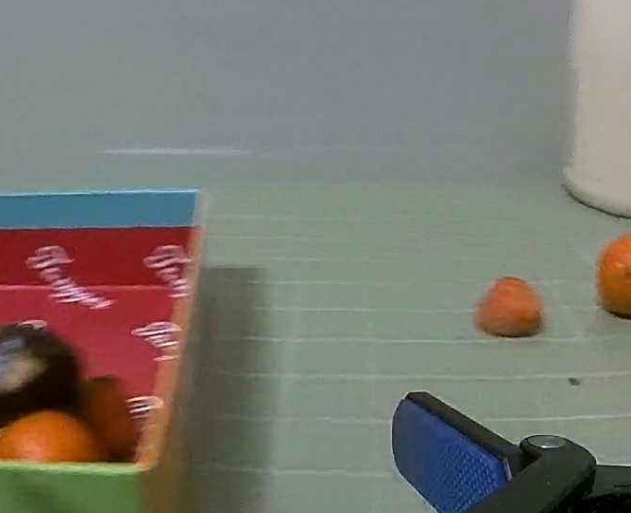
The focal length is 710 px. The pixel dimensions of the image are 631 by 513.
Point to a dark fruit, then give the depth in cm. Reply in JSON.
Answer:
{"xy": [18, 374], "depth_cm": 21.0}

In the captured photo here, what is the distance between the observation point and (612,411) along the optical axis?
287mm

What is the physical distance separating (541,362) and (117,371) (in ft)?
0.655

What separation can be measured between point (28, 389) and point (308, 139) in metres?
0.448

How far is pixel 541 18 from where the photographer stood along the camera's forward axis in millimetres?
577

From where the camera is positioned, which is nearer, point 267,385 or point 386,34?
point 267,385

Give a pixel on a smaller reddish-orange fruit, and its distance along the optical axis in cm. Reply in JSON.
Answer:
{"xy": [509, 305], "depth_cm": 34.5}

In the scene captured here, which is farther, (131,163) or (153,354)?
(131,163)

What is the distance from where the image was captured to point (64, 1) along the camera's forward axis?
0.592 m

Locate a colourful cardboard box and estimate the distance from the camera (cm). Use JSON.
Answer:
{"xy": [13, 507], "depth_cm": 16.9}

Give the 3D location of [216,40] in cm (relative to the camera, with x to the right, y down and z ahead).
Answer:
(-8.3, -18.9, 59.9)

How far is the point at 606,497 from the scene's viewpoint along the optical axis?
0.091 metres

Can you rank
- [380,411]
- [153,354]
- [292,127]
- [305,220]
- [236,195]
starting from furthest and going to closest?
[292,127] → [236,195] → [305,220] → [153,354] → [380,411]

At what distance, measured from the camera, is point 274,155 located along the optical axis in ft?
2.076

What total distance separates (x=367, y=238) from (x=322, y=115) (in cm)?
18.0

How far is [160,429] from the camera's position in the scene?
188mm

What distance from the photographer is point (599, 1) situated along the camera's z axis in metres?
0.467

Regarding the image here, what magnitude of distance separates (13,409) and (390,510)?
5.21 inches

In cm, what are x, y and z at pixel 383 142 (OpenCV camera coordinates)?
(6.2, -9.9, 62.4)

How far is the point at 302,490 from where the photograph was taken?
24.7 cm
